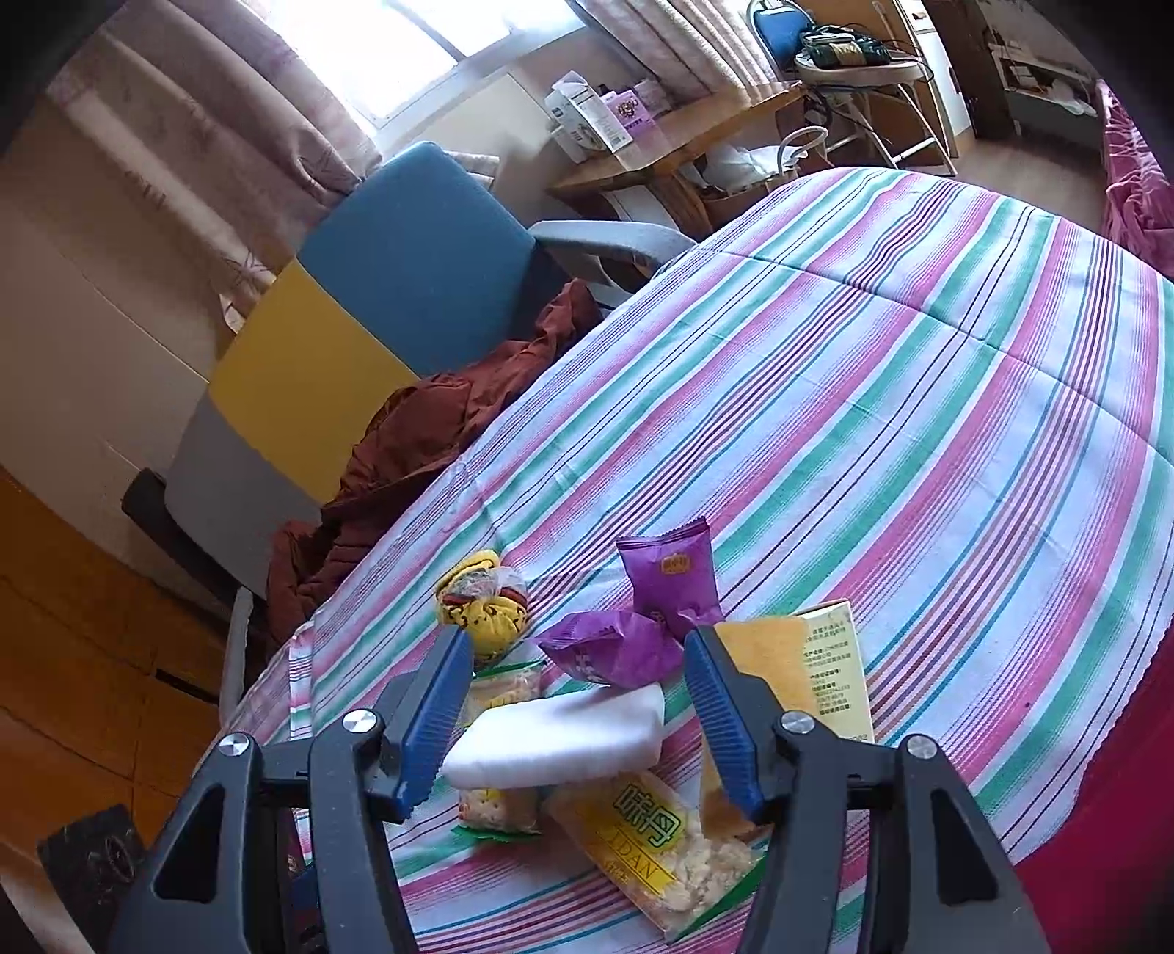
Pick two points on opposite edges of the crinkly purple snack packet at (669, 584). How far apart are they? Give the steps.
True size ≈ 3.8 cm
Edge pixels: (634, 594), (714, 572)
Size in the image = √((714 - 634)² + (594 - 572)²) = 83 px
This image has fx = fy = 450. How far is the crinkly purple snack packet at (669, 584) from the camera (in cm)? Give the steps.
Depth = focal length · true size / size in the image = 450 · 3.8 / 83 = 20.6 cm
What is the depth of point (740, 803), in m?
0.07
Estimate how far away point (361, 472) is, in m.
0.56
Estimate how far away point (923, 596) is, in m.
0.15
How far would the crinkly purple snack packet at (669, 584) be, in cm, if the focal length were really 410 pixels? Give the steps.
Depth = focal length · true size / size in the image = 410 · 3.8 / 83 = 18.8 cm
